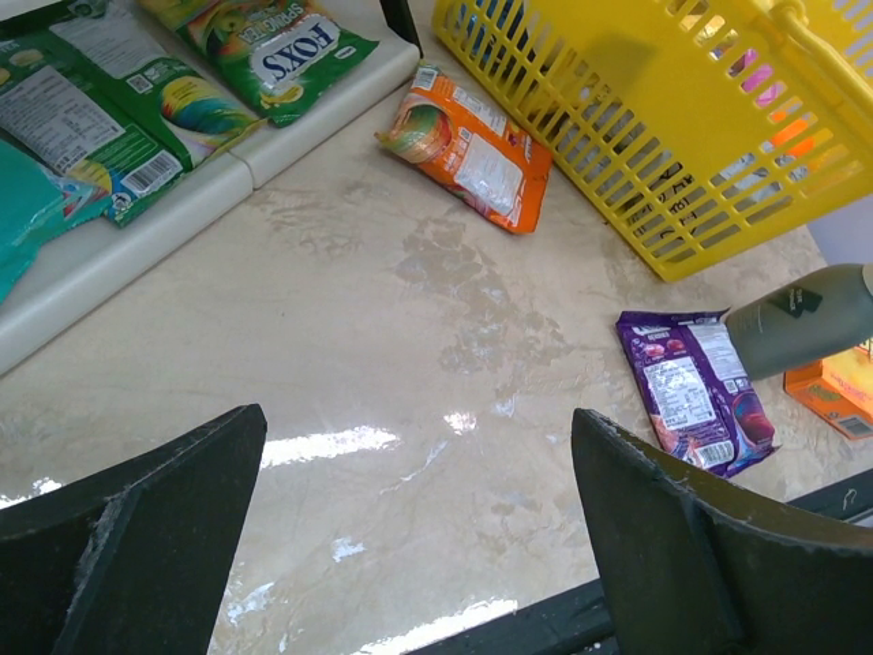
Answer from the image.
Q1. To set a sponge in the same half of the image as the part of the green bag located at [280, 53], should the robot put it in the right or left half?
A: right
B: left
A1. B

Q2. Would the purple bag located at [704, 410] mostly fit inside a crop of the image's left half?
A: no
B: yes
A2. A

Q3. Suppose a toy car drives from the small orange box located at [835, 385] straight to the photo's right side. Does it have to cross the middle of the photo?
A: no
B: yes
A3. A

Q4. Someone sharing the camera's viewpoint is told to glance toward the green bag located at [280, 53]. With 12 o'clock straight ahead, should they glance nearer 9 o'clock or 3 o'clock?
A: 9 o'clock
B: 3 o'clock
A4. A

